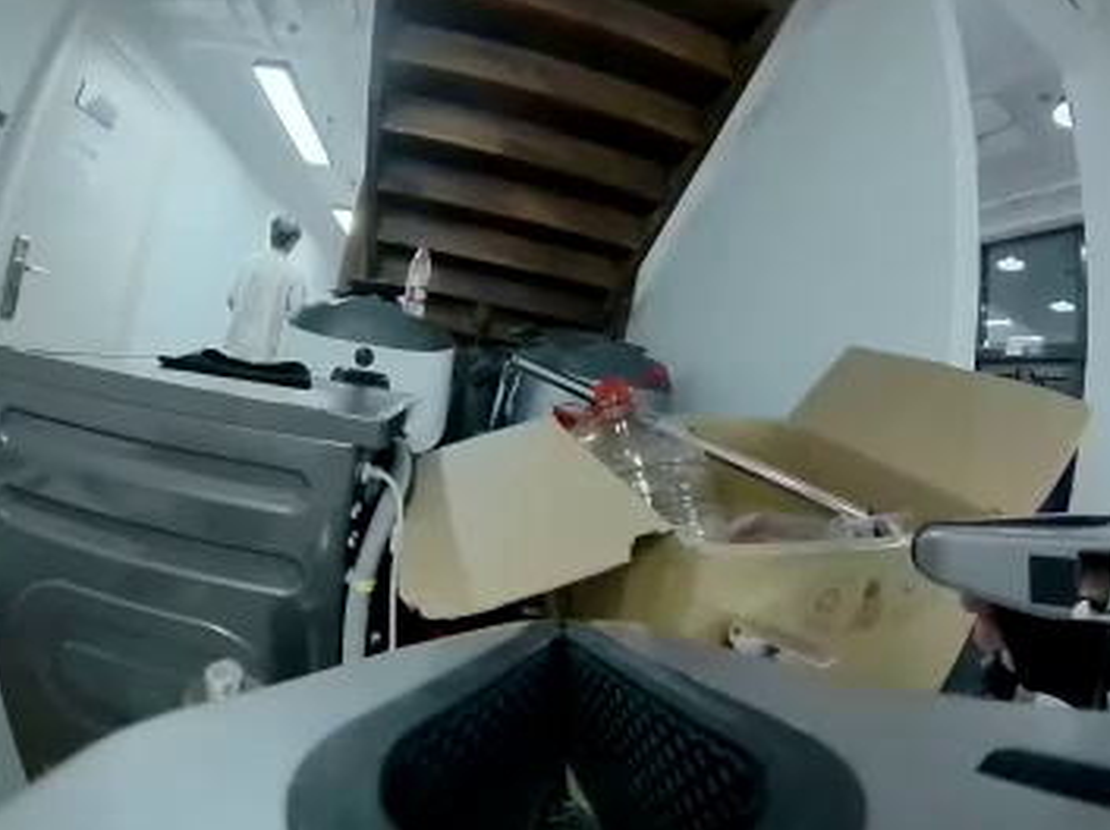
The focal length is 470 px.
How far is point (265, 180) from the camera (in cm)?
334.4
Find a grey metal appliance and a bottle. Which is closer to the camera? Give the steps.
Grey metal appliance: at (161, 517), depth ≈ 40.7 cm
Bottle: at (646, 457), depth ≈ 75.0 cm
Depths: 40.7 < 75.0
Answer: grey metal appliance
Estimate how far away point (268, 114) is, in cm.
287.0
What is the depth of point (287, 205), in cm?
389.1
